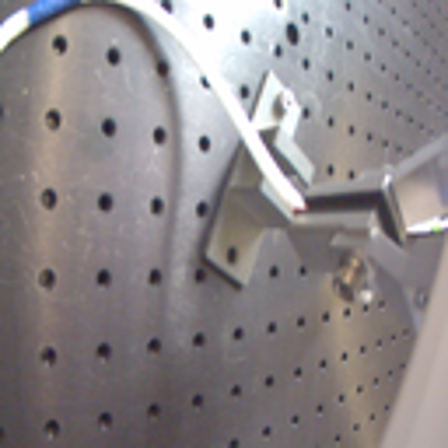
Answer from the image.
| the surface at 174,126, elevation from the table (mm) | 0 |
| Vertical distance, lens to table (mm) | 155 |
